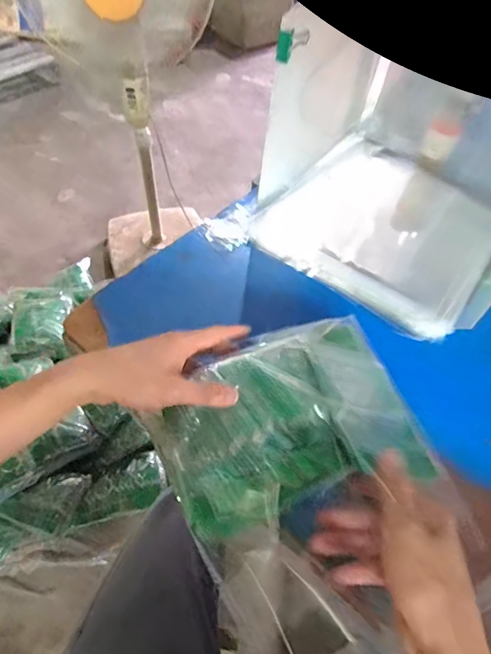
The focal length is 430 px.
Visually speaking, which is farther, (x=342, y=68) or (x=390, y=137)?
(x=390, y=137)

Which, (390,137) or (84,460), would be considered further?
(84,460)

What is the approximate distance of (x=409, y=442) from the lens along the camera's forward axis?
41.1 centimetres

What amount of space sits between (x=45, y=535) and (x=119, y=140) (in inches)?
54.42

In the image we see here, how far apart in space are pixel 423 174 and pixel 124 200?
4.409 ft

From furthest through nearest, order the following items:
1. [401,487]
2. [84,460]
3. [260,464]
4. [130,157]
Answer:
[130,157]
[84,460]
[260,464]
[401,487]

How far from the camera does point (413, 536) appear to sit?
0.950ft

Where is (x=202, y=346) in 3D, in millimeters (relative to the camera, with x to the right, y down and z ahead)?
(-42, 19, 417)

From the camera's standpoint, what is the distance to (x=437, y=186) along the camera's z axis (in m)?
0.792

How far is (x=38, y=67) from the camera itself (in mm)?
2142

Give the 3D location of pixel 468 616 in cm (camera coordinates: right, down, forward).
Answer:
(14.0, 18.2, 26.8)

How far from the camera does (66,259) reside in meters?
1.734

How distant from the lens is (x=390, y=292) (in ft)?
1.992

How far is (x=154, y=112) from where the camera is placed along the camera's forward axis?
2.302 m

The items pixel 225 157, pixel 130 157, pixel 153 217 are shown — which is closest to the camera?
pixel 153 217

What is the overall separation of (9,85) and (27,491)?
200.7cm

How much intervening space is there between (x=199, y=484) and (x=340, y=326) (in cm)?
25.9

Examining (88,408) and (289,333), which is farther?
(88,408)

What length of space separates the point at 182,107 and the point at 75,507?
6.990 ft

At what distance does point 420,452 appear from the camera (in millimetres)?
408

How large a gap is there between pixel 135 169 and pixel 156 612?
1.628 m

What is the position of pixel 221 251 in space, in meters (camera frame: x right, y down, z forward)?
(-0.035, -0.110, 0.618)

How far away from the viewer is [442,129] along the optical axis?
740 millimetres
